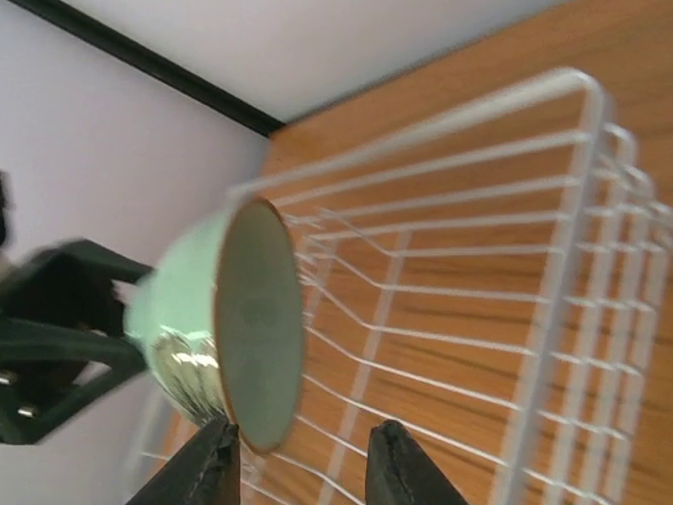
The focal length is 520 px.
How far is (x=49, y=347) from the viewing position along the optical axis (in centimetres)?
22.5

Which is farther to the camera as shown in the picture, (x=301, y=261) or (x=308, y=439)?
(x=301, y=261)

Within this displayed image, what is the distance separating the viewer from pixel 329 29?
0.566 meters

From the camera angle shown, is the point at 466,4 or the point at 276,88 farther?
the point at 276,88

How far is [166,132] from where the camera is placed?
814 millimetres

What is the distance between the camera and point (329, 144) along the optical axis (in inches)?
26.31

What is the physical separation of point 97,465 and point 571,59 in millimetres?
815

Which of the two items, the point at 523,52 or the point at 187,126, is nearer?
the point at 523,52

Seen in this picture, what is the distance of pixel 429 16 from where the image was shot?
1.623 feet

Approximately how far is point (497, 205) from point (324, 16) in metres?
0.296

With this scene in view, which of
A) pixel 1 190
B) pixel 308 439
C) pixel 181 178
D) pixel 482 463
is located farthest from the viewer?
pixel 181 178

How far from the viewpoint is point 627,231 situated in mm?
296

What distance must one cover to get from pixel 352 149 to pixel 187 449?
1.833ft

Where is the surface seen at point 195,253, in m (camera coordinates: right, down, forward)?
(-0.059, 0.000, 0.216)

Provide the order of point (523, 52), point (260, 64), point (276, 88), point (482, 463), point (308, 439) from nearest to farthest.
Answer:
point (482, 463)
point (523, 52)
point (308, 439)
point (260, 64)
point (276, 88)

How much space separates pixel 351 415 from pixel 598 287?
8.50 inches

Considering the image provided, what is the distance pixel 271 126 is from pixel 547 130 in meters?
0.584

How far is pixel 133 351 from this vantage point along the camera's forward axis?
22.8 centimetres

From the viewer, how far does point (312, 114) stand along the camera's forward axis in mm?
796

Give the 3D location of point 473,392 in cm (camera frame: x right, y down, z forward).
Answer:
(8.5, 8.7, 32.8)

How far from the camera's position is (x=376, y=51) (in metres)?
0.578

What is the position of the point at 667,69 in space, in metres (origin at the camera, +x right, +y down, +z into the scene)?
(0.192, -0.106, 0.315)

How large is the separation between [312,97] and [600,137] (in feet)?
1.947
